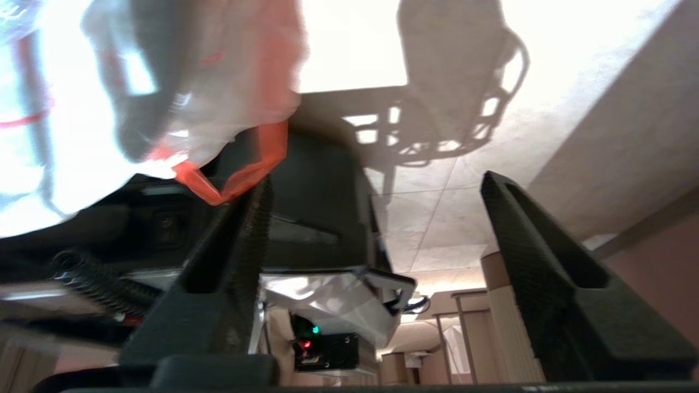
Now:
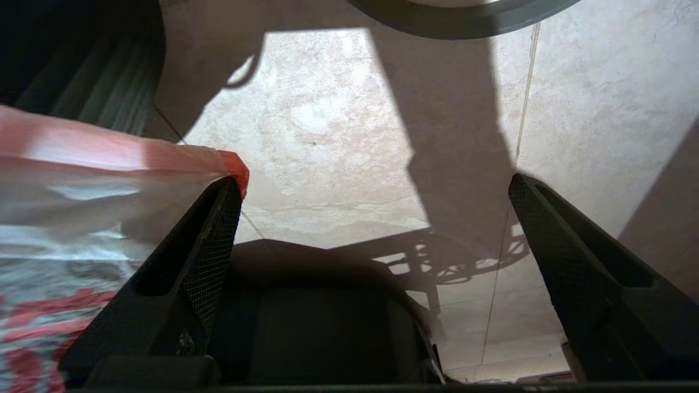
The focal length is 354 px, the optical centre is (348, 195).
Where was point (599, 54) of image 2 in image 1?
out of view
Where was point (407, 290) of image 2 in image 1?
[366, 167]
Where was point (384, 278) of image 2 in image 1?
[349, 144]
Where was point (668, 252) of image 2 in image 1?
[598, 164]
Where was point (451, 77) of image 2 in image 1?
out of view
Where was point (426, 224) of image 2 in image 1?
[407, 79]
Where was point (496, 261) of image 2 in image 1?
[458, 145]
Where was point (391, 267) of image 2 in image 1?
[359, 133]
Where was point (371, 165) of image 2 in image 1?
out of view
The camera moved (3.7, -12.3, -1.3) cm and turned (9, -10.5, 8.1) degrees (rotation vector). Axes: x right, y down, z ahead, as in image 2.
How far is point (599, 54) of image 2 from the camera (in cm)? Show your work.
Match in image 1: out of view, so can't triangulate
Depth ≈ 27.9 cm
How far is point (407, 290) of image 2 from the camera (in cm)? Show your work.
Match in image 1: (366, 167)
Lens distortion: small
Without the rotation = (366, 167) rotated by (-9, 10.5, -8.1) degrees = (432, 216)
Shift in y = 216 − 290 = -74 px
Pixels from centre = 216 − 195 = 21 px
Depth = (focal length × move down − pixels from centre × move ahead) ÷ shift = (354 × (-12.3) − 21 × (-1.3)) ÷ (-74) = (-4354.2 − (-27.3)) ÷ (-74) = -4326.9 ÷ (-74) = 58.5 cm
